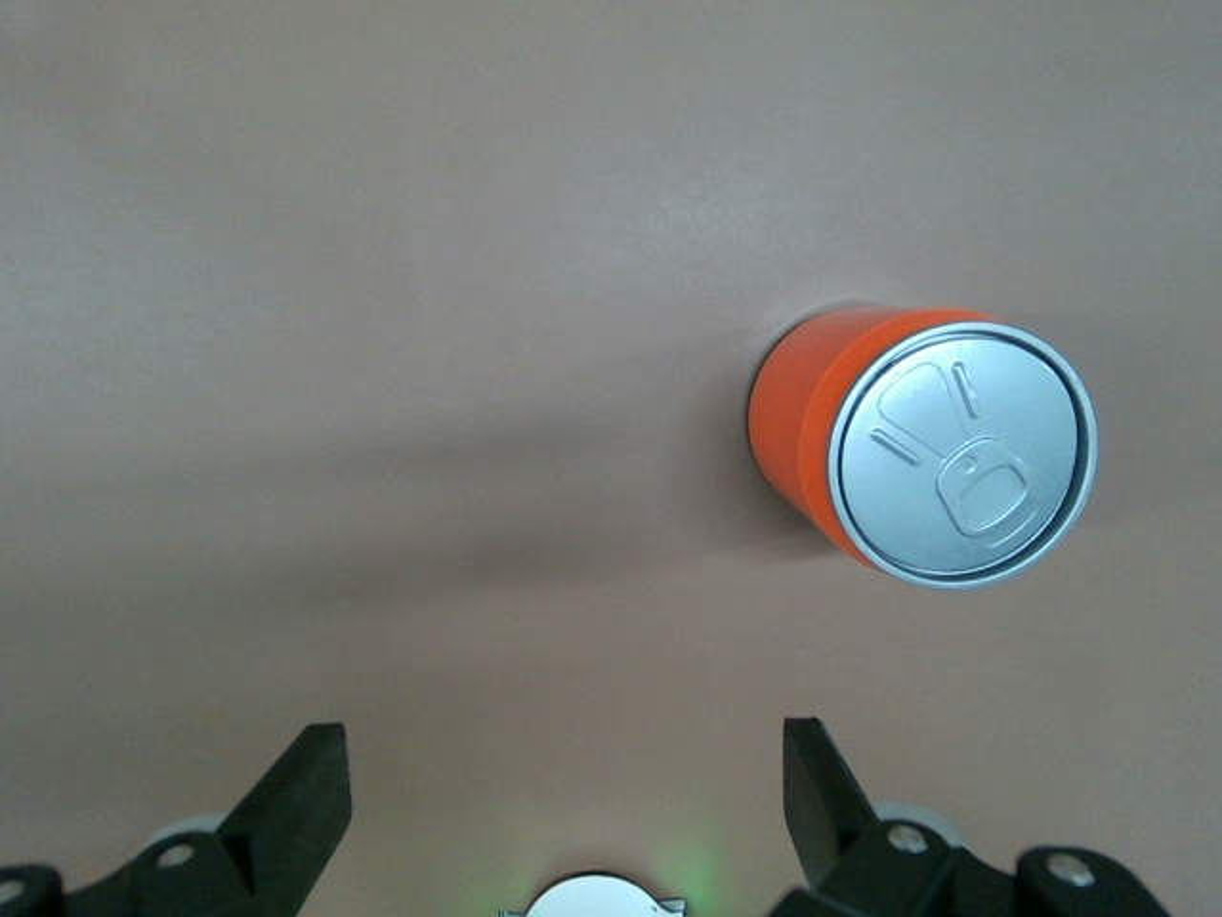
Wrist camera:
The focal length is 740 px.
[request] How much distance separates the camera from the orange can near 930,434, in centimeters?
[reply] 44.1 cm.
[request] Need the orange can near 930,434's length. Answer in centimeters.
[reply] 24.5 cm.
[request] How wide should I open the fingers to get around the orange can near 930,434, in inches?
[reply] 6.4 in.
